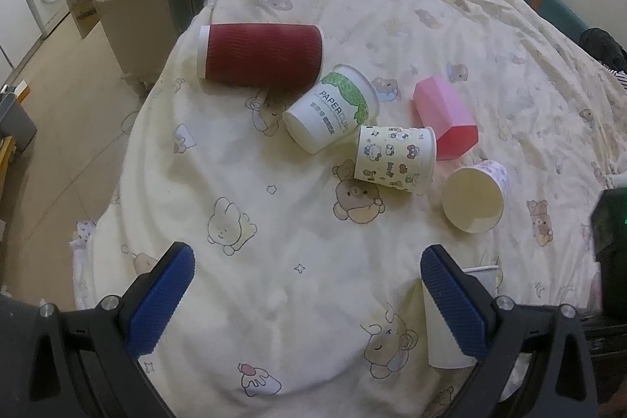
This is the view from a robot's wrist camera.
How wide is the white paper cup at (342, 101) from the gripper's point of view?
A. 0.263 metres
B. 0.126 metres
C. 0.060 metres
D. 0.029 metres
C
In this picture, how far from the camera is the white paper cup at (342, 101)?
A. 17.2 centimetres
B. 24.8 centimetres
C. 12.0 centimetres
B
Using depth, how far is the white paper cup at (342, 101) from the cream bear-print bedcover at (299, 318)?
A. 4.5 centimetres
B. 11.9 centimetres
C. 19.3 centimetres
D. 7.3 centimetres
C
